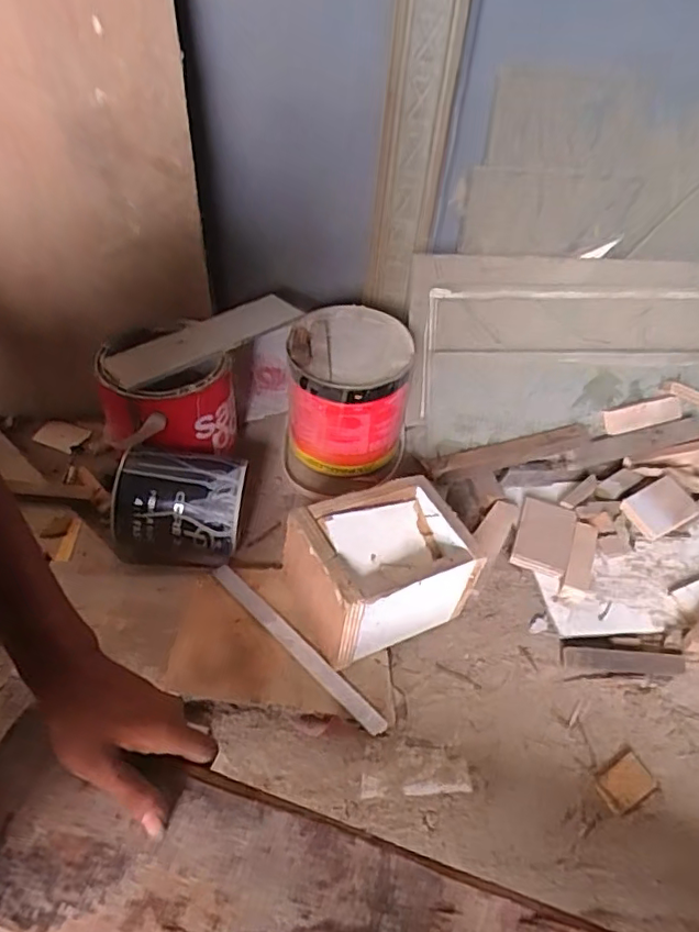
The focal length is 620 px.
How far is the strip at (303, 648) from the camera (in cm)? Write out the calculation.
Opposite edges: (217, 568), (384, 733)
True size: about 23.3 cm
Size in pixels = sqrt((384 - 217)^2 + (733 - 568)^2) = 235 px
Distance from the camera = focal length * true size / size in pixels = 620 * 23.3 / 235 = 61.5 cm
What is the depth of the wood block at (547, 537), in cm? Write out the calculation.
Opposite edges: (552, 502), (535, 571)
True size: about 8.4 cm
Size in pixels = sqrt((552 - 535)^2 + (571 - 502)^2) = 71 px
Distance from the camera = focal length * true size / size in pixels = 620 * 8.4 / 71 = 73.4 cm
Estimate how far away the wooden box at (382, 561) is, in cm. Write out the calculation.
Opposite edges: (293, 602), (464, 526)
True size: about 19.2 cm
Size in pixels = sqrt((464 - 293)^2 + (602 - 526)^2) = 187 px
Distance from the camera = focal length * true size / size in pixels = 620 * 19.2 / 187 = 63.7 cm
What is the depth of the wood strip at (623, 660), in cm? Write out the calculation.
Opposite edges: (561, 657), (685, 665)
True size: about 12.7 cm
Size in pixels = sqrt((685 - 561)^2 + (665 - 657)^2) = 124 px
Distance from the camera = focal length * true size / size in pixels = 620 * 12.7 / 124 = 63.5 cm
